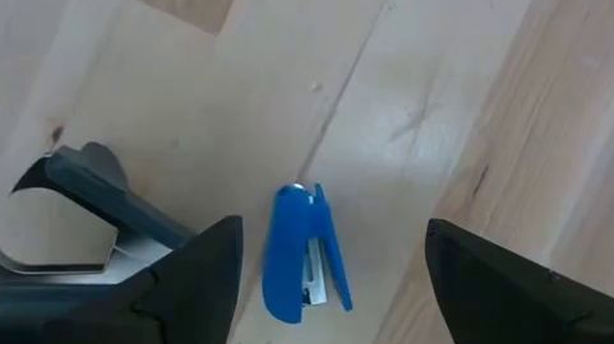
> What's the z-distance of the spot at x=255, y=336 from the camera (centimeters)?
Approx. 13.7 cm.
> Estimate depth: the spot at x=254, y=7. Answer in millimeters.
Approx. 129 mm.
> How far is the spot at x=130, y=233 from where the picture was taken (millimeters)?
Approx. 115 mm.
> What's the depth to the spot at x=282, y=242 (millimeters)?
Approx. 119 mm.
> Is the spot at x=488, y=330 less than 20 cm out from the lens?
Yes.
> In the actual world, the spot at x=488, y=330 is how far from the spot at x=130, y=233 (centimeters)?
Approx. 9.2 cm.
